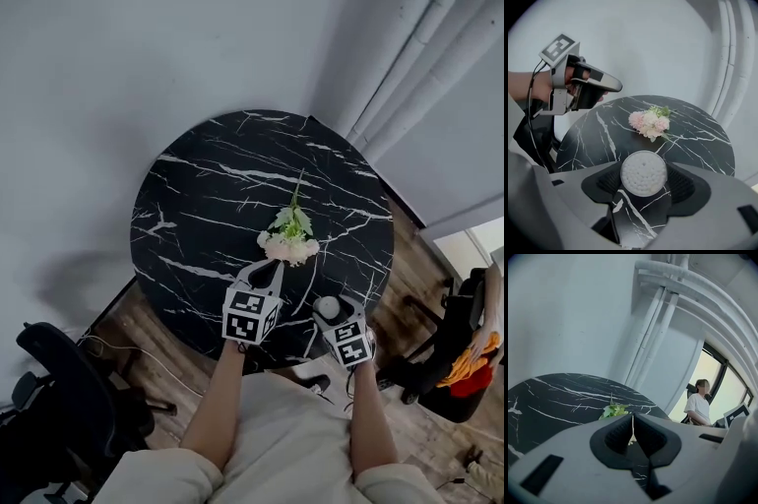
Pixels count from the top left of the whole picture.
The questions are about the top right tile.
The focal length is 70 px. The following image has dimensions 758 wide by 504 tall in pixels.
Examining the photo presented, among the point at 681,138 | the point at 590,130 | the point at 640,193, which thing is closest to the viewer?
the point at 640,193

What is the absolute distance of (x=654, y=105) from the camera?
456mm

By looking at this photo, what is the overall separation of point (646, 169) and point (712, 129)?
1.246 feet

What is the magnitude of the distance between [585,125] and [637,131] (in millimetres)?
274

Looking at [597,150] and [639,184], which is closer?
[639,184]

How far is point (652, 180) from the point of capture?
7.5 cm

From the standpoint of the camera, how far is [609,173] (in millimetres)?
69

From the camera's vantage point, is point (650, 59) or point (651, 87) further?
point (651, 87)

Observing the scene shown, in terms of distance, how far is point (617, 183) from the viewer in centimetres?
7.9

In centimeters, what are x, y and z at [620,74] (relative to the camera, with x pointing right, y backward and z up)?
(-11.8, -56.9, 43.1)

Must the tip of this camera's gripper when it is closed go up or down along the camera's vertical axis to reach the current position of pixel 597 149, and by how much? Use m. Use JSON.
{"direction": "down", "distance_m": 0.025}

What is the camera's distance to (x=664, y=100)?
0.532 meters

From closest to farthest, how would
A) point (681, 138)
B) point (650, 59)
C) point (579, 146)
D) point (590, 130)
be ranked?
point (681, 138), point (579, 146), point (590, 130), point (650, 59)

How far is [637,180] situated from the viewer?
3.09 inches

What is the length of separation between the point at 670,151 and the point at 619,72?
26.89 inches

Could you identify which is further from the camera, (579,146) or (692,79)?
(692,79)

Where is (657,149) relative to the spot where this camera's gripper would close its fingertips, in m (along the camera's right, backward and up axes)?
(0.063, -0.101, -0.019)

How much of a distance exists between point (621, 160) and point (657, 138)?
135mm

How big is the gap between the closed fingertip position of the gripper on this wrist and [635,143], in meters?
0.130

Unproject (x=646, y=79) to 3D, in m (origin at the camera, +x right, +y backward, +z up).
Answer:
(0.107, -0.604, 0.417)

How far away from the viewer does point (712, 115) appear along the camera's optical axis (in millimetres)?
458

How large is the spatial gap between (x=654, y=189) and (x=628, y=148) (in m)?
0.162

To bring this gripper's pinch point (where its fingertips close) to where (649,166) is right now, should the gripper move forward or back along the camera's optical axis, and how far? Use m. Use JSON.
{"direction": "back", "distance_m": 0.021}

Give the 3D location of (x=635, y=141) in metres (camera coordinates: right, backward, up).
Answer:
(0.008, -0.243, -0.055)

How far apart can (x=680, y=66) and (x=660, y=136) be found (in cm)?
75.2

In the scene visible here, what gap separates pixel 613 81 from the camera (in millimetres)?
153

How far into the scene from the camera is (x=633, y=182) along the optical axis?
0.256 ft
